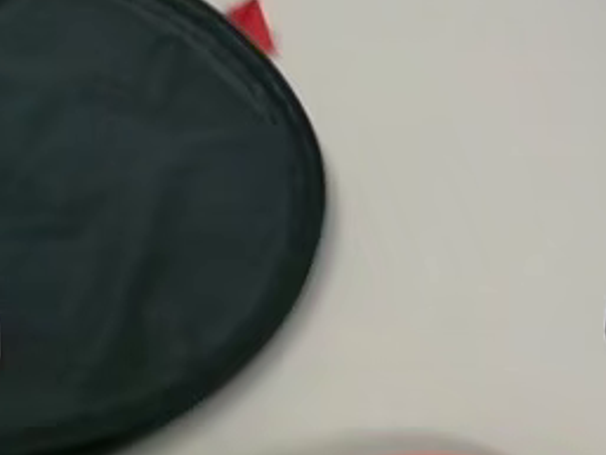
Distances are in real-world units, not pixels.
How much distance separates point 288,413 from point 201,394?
0.073ft

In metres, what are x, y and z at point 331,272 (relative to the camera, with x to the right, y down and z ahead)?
(0.007, 0.013, 0.262)

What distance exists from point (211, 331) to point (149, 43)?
0.097 metres

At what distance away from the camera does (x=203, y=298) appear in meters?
0.246

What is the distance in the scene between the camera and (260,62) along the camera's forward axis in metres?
0.292

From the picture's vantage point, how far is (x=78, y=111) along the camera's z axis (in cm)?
26.5

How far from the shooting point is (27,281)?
0.768 feet

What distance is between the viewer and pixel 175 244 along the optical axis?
0.828 ft

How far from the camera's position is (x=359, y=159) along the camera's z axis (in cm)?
28.9

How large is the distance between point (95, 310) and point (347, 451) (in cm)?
7.3

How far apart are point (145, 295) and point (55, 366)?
0.101ft

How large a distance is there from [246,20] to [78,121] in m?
0.072

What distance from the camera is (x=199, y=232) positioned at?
0.256m

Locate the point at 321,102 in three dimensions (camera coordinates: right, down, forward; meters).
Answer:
(0.005, -0.039, 0.297)

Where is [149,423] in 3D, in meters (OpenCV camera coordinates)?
(-0.037, 0.048, 0.224)

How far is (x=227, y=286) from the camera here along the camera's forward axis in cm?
25.0

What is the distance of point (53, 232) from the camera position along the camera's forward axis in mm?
243
